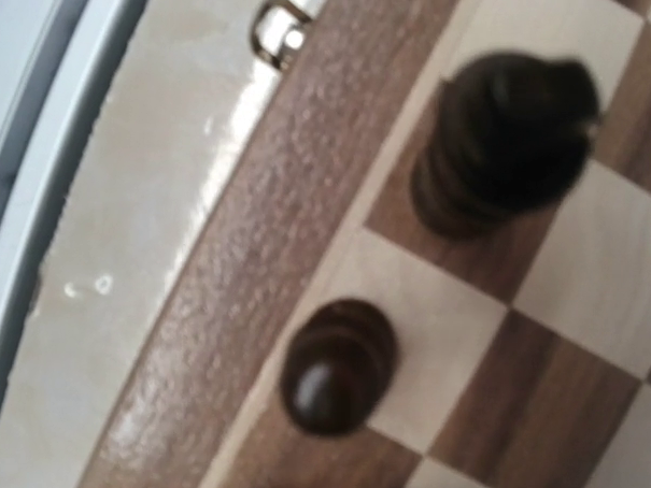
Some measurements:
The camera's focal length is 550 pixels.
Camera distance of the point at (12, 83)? From the viewpoint of this photo, the point at (12, 83) is 12.7 centimetres away.
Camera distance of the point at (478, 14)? From where the picture was taken, the point at (478, 14) is about 9.5 centimetres away.
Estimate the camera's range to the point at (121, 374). The point at (121, 374) is at a depth of 12.4 centimetres.
